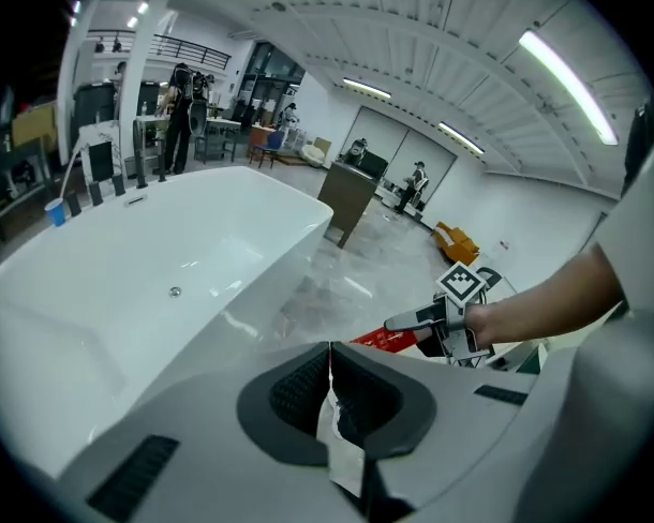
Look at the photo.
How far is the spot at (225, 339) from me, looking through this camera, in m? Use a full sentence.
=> Relative to the camera, the spot at (225, 339) sits at a depth of 0.36 m.
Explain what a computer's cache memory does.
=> It keeps frequently used data close to the processor so it can be reached faster than from main memory.
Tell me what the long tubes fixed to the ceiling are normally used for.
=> Lighting the room
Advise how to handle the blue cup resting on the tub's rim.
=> Grip it gently around the sides and lift it straight up so it isn't crushed or knocked off the rim.
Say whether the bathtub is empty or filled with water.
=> Empty
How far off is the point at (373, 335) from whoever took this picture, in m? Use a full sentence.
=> The point at (373, 335) lies at roughly 0.29 m from the camera.
